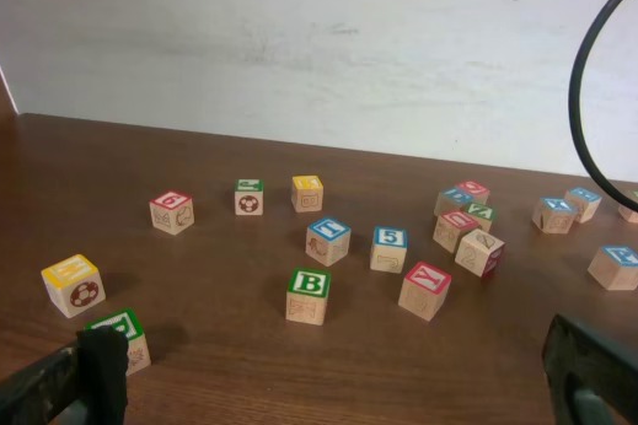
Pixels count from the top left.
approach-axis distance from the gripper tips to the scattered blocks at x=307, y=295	17 cm
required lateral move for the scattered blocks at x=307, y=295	Left
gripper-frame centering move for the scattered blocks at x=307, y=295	Left: 1 cm and down: 12 cm
